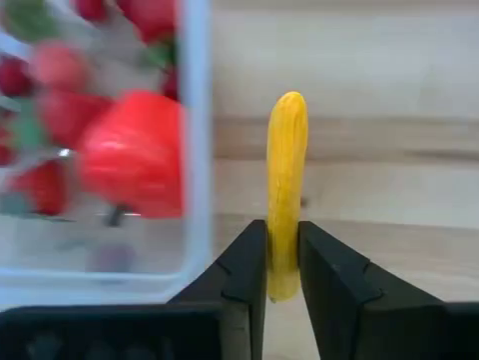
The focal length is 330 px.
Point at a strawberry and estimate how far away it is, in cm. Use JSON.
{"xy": [11, 80], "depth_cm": 17.6}
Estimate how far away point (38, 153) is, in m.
0.185
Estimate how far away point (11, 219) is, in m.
0.207
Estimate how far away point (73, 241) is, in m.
0.204
